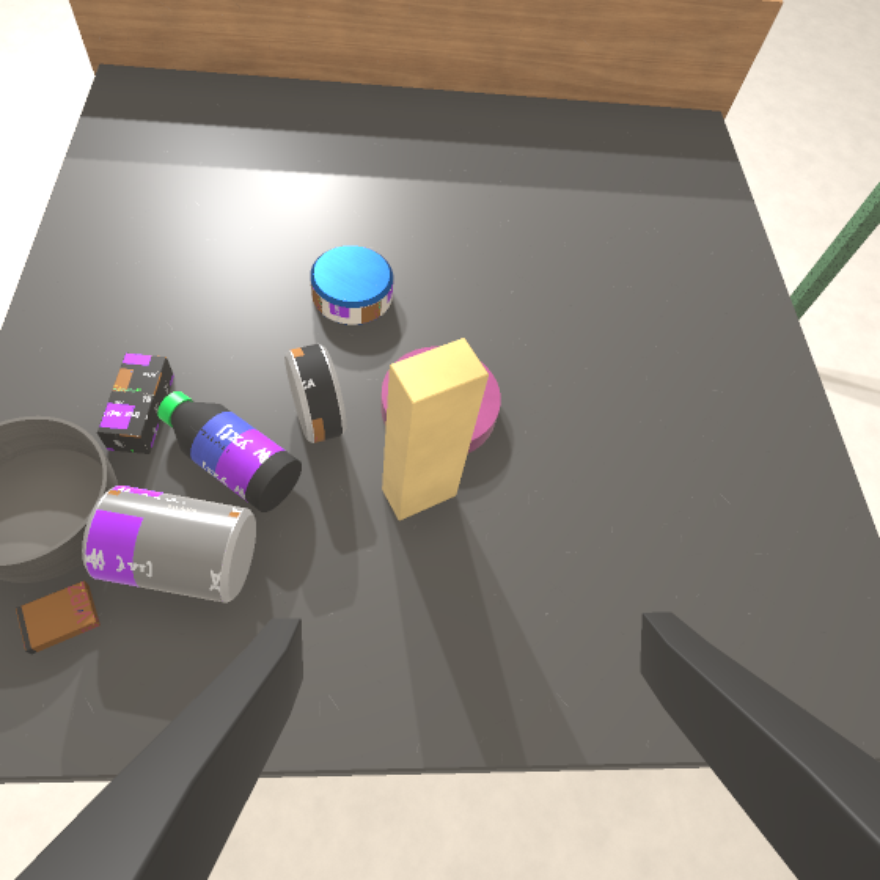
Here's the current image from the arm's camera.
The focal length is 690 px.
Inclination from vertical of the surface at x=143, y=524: 87 degrees
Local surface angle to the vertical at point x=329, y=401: 44 degrees
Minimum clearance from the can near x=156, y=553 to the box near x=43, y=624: 1.5 centimetres
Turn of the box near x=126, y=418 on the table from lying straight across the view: 87 degrees
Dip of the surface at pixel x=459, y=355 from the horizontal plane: 0 degrees
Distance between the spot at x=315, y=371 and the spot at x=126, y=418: 17.3 centimetres
